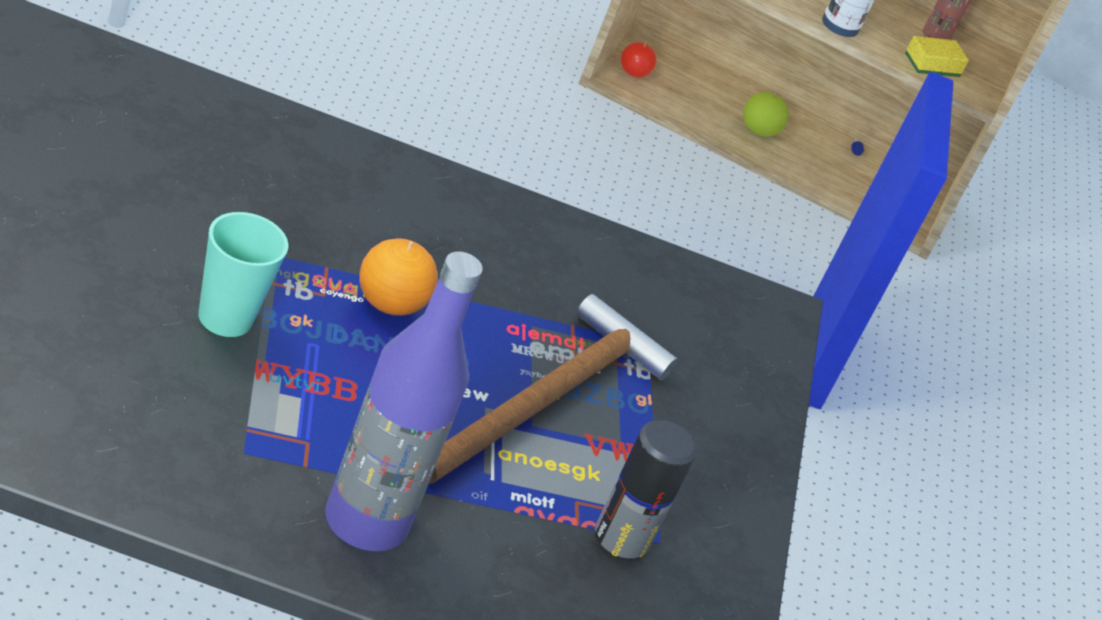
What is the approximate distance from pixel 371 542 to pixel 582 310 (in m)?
0.417

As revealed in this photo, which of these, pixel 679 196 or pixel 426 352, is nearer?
pixel 426 352

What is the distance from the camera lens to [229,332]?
2046mm

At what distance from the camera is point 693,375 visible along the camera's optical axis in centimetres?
222.0

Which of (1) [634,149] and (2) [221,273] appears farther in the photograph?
(1) [634,149]

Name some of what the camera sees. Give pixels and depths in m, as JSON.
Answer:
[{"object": "hammer", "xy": [560, 381], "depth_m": 2.110}, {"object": "cup", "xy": [238, 271], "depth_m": 1.986}]

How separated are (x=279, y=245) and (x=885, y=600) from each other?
1.445 meters

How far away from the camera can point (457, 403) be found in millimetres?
1818

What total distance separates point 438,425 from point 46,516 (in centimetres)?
33.8

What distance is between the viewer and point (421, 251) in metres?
2.122

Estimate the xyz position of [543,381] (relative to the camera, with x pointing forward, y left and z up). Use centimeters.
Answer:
(210.2, 0.7, -6.8)

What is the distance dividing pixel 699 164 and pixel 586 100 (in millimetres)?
231

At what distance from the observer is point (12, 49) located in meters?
2.268

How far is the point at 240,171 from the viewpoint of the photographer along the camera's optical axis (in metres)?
2.236

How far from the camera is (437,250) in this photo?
7.351ft

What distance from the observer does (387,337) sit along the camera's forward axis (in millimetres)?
2118

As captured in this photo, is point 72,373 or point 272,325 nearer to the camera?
point 72,373

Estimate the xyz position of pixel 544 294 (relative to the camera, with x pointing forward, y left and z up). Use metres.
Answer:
(2.242, 0.007, 0.016)
